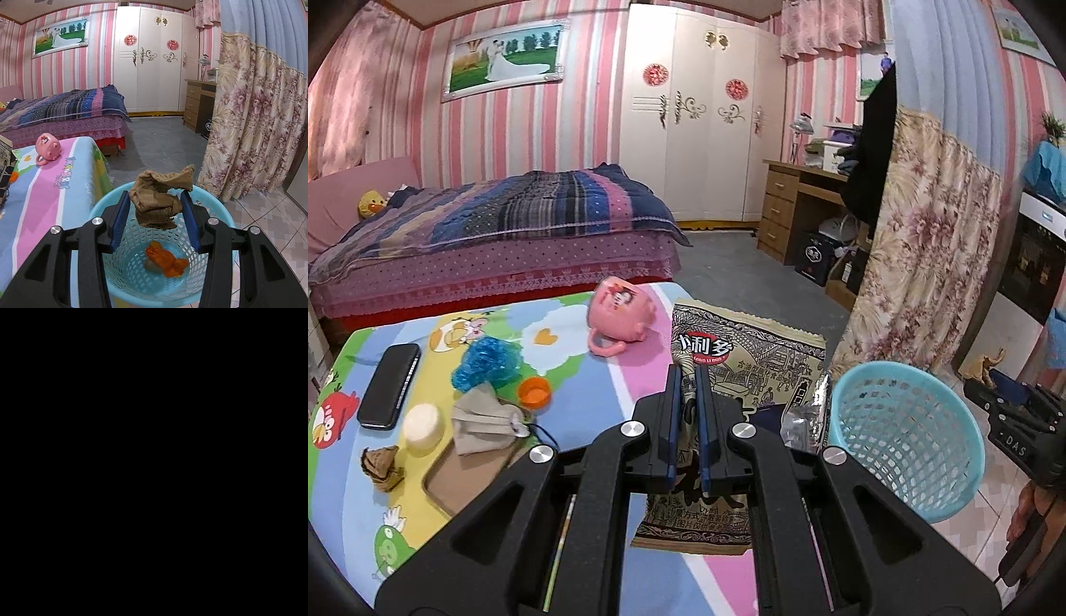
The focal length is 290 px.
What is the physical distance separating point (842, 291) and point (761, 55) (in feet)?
7.63

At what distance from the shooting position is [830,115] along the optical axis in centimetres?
189.1

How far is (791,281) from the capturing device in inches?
71.50

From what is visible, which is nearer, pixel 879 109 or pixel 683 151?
pixel 879 109

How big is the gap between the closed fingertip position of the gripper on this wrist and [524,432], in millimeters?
200

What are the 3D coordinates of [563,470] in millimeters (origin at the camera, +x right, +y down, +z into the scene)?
(-34, 46, 65)

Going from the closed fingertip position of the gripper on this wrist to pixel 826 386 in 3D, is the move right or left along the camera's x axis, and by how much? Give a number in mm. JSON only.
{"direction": "right", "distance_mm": 74}

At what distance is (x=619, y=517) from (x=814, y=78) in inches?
117.61

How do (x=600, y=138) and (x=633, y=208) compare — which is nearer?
(x=633, y=208)

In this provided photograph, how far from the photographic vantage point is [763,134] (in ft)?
7.89

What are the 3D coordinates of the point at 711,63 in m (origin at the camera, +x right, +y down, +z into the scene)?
(0.218, -2.083, 1.928)

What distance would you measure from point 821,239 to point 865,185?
24.96 inches

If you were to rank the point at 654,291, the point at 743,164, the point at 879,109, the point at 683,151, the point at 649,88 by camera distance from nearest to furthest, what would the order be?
the point at 654,291
the point at 879,109
the point at 649,88
the point at 683,151
the point at 743,164

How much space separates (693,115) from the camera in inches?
84.18

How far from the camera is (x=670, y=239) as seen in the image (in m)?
1.11

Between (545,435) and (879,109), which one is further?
(879,109)

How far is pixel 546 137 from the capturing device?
2.29 metres

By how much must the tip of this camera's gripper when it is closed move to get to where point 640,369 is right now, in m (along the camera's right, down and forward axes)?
(-0.056, 0.046, 0.212)

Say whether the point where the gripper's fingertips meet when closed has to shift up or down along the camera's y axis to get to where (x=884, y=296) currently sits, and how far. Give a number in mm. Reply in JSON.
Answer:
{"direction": "up", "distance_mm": 47}

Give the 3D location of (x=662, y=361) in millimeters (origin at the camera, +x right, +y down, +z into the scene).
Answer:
(-30, 73, 356)

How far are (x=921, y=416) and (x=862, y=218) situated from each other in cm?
117.1

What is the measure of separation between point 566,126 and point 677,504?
120.95 inches

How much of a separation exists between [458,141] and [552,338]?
10.028ft

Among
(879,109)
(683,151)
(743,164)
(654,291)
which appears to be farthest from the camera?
(743,164)

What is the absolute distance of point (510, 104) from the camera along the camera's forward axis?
1.96m

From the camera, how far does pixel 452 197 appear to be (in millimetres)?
1448

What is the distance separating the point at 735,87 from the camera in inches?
82.82
